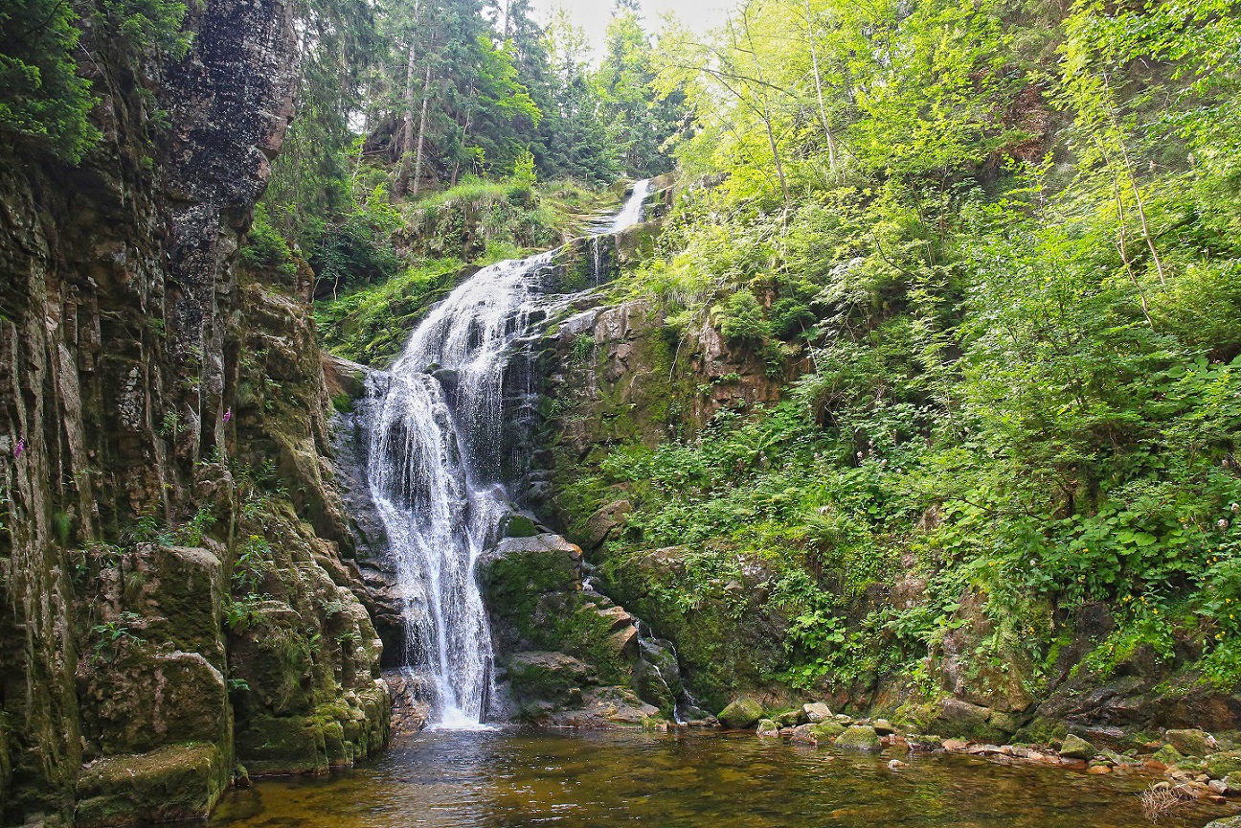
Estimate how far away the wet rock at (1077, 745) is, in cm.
639.1
